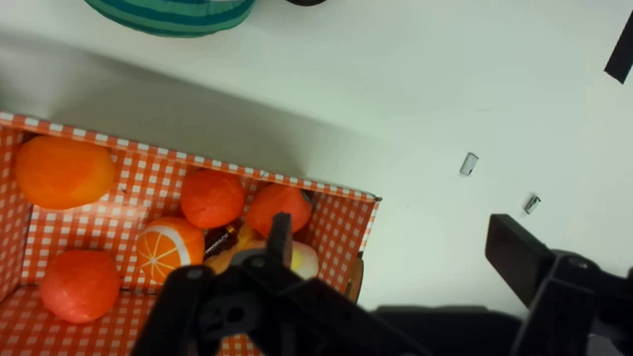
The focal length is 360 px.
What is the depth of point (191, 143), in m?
0.31
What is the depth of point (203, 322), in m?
0.10
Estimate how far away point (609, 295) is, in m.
0.11
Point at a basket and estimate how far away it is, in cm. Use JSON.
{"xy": [100, 225], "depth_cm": 29.7}
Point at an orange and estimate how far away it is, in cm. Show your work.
Position in the image: (170, 241)
Edge pixels: (136, 262), (200, 230)
Apparent size = sqrt((200 - 136)**2 + (262 - 230)**2) = 72 px
Real size ~ 5.5 cm
Depth = focal length * real size / apparent size = 360 * 5.5 / 72 = 27.5 cm
